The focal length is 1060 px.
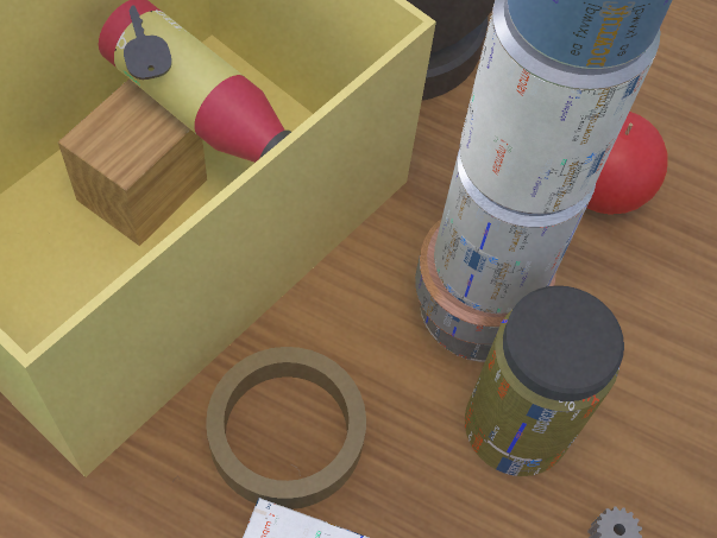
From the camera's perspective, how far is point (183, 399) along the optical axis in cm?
67.2

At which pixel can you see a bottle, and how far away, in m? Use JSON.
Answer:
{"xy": [197, 84], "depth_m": 0.644}

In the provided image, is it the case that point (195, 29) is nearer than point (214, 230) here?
No

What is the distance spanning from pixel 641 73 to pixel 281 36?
34.3 centimetres

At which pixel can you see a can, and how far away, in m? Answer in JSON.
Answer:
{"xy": [542, 120], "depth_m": 0.469}

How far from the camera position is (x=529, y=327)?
556 mm

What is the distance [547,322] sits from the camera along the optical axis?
21.97 inches

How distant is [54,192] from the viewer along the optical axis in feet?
2.412

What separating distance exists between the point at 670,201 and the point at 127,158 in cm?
38.5

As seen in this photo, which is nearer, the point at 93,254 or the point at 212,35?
the point at 93,254

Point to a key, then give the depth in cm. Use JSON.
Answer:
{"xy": [145, 52], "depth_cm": 64.7}

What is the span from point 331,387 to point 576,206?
209 mm

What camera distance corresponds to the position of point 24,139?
713 millimetres

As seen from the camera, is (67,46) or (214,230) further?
(67,46)

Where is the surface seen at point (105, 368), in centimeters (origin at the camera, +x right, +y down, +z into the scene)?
(-13.5, 5.3, 56.5)

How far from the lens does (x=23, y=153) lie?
722 millimetres

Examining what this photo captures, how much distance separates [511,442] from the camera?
61.1 cm

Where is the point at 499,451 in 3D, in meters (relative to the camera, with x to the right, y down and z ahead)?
(0.084, 0.109, 0.631)

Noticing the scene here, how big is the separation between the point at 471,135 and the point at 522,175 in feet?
0.111

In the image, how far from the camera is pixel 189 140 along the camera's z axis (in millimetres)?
690
